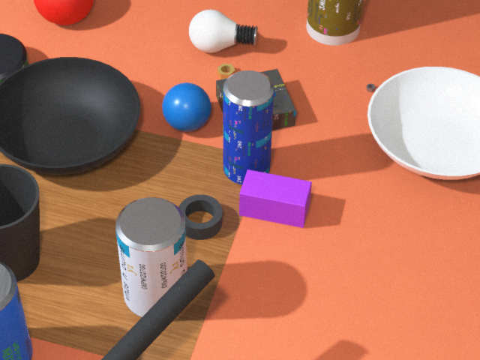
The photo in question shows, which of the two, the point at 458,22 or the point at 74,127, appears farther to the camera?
the point at 458,22

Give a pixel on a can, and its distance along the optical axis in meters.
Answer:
[150,250], 1.028 meters

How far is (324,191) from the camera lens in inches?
48.58

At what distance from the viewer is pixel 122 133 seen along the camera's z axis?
126.3 cm

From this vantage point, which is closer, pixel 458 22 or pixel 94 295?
pixel 94 295

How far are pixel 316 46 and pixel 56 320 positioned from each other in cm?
50.2

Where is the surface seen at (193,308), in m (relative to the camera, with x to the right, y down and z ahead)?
(-0.048, 0.132, 1.129)

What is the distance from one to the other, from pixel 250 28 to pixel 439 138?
0.268 meters

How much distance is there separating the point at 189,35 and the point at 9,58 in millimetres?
221

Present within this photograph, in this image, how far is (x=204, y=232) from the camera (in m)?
1.177

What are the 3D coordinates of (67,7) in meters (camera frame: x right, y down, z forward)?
(-0.213, -0.213, 1.366)

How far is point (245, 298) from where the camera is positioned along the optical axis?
1138 mm

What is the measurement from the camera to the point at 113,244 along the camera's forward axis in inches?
46.53

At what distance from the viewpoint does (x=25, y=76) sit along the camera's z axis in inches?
50.89

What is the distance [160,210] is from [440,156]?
1.232 ft

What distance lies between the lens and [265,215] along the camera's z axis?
3.930 ft

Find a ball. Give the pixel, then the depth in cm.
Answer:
(186,106), 124.9 cm

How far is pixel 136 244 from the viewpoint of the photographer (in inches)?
40.53

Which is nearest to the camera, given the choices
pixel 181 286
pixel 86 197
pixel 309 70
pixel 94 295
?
pixel 181 286
